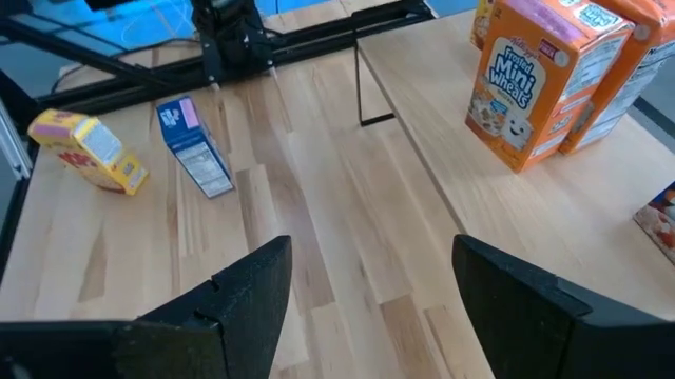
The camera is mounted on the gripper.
(1) Estimate the small blue box at 188,140's real width, not how big it looks in the image. I need it in cm.
Solution: The physical width of the small blue box at 188,140 comes out to 4.6 centimetres.
(2) How long does the small blue box at 188,140 measure from end to end (cm)?
Solution: Along its longest axis, the small blue box at 188,140 measures 13.4 centimetres.
(3) Let me know the depth of the orange cereal box at 650,43. I need it in cm.
Solution: From the lens, the orange cereal box at 650,43 is about 20.6 centimetres away.
(4) Need depth of the small blue box at 188,140 from the camera. I need it in cm.
Solution: From the viewpoint of this photo, the small blue box at 188,140 is 39.4 centimetres away.
